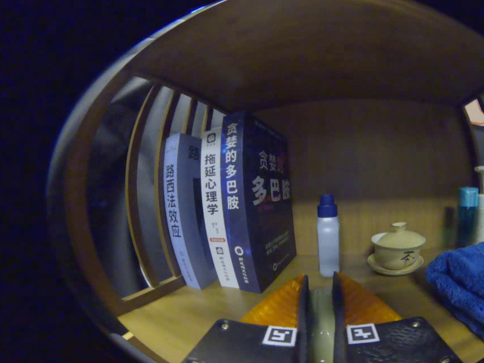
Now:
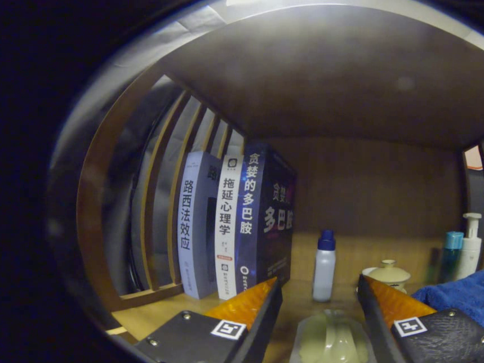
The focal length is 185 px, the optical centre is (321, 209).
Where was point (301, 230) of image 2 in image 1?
[300, 199]
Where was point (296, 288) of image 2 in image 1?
[304, 264]
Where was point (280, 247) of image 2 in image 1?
[278, 220]
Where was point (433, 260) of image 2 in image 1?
[448, 221]
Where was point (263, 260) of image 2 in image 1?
[258, 236]
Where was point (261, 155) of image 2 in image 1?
[238, 123]
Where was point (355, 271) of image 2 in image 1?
[364, 239]
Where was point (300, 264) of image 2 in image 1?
[305, 237]
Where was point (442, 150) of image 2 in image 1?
[441, 104]
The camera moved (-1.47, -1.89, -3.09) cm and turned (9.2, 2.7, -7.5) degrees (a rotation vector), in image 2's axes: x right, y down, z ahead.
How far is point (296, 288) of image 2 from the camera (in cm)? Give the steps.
In image 1: (304, 264)
Lens distortion: too large to triangulate
Estimated depth: about 31.9 cm
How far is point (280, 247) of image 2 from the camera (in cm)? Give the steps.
In image 1: (278, 220)
Lens distortion: too large to triangulate
Estimated depth: about 30.5 cm
